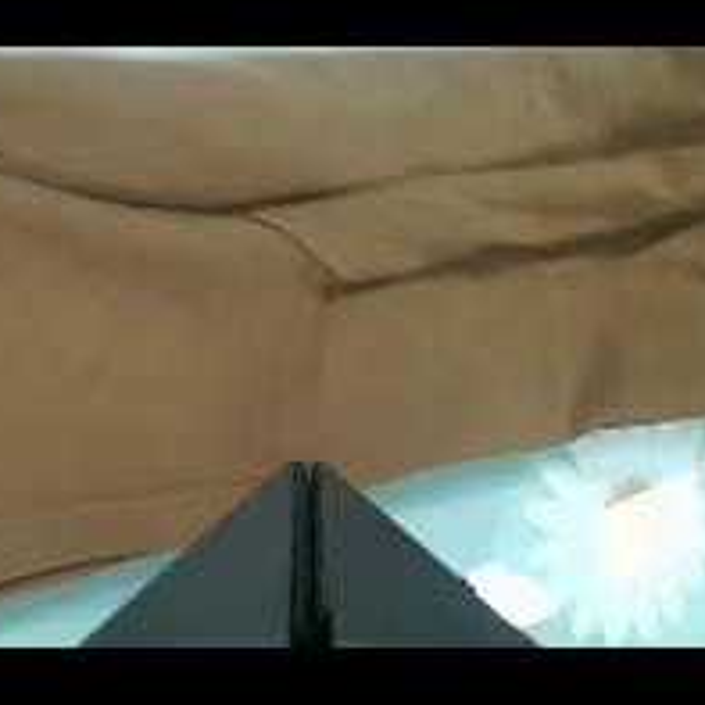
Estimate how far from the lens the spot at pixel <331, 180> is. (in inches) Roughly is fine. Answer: I'd say 13 in.
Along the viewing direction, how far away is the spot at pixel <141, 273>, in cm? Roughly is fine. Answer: Estimated at 30 cm.
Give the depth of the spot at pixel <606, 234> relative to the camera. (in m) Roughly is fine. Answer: 0.39 m or so.
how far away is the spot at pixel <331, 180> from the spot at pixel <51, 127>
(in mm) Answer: I get 103 mm.
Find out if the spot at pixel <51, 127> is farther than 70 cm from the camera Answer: no
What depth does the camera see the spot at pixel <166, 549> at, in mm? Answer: Depth: 310 mm.
